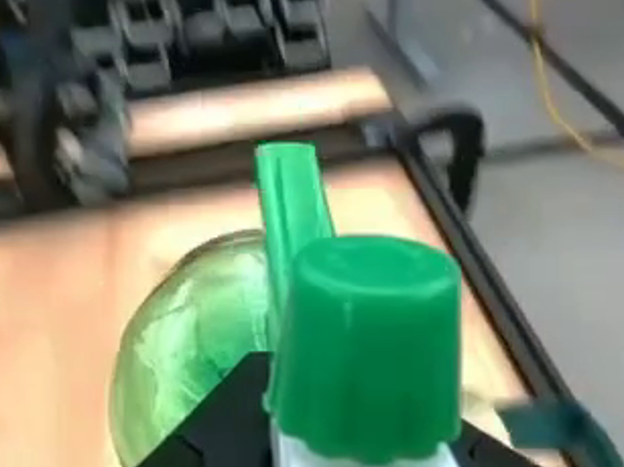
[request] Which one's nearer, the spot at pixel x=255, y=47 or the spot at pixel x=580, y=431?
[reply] The spot at pixel x=580, y=431 is the nearer one.
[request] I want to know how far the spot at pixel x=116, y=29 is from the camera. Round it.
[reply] It's 2.1 m away.
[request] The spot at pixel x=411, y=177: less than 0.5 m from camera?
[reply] nope
